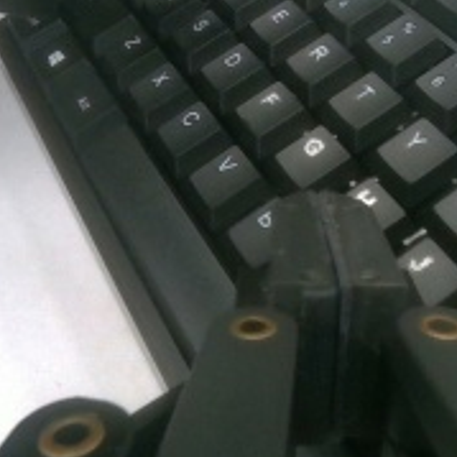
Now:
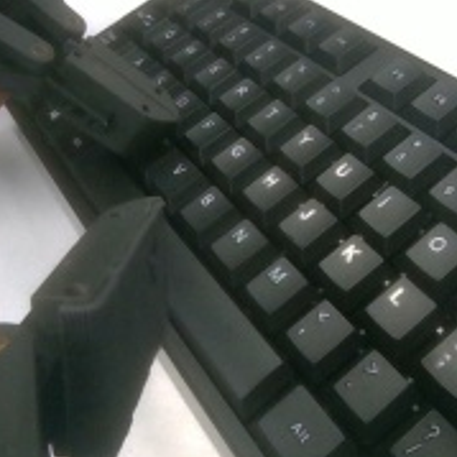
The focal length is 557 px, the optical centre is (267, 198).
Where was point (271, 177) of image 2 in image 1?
[365, 195]
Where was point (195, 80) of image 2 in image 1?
[251, 29]
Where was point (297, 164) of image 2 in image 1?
[404, 180]
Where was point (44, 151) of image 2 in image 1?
[39, 111]
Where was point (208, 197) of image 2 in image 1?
[269, 215]
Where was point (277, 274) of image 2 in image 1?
hidden
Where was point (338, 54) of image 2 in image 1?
out of view
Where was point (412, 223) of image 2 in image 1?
out of view
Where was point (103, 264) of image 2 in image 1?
on the gripper
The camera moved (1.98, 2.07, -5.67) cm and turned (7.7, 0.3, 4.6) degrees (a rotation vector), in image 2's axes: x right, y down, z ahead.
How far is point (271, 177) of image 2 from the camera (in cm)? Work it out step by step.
Match in image 1: (365, 195)
Lens distortion: small
Corrected for the turn = (365, 195) rotated by (-7.7, -0.3, -4.6) degrees = (365, 262)
Parallax in x = 365 - 271 = 94 px
Pixels from centre = 365 - 267 = 98 px
Depth = (focal length * move right - pixels from centre * move ahead) / parallax = (557 * 1.98 - 98 * (-5.67)) / 94 = (1102.86 - (-555.66)) / 94 = 1658.52 / 94 = 17.6 cm
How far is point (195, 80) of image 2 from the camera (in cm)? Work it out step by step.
Match in image 1: (251, 29)
Lens distortion: small
Corrected for the turn = (251, 29) rotated by (-7.7, -0.3, -4.6) degrees = (238, 110)
Parallax in x = 238 - 195 = 43 px
Pixels from centre = 238 - 267 = -29 px
Depth = (focal length * move right - pixels from centre * move ahead) / parallax = (557 * 1.98 - (-29) * (-5.67)) / 43 = (1102.86 - 164.43) / 43 = 938.43 / 43 = 21.8 cm
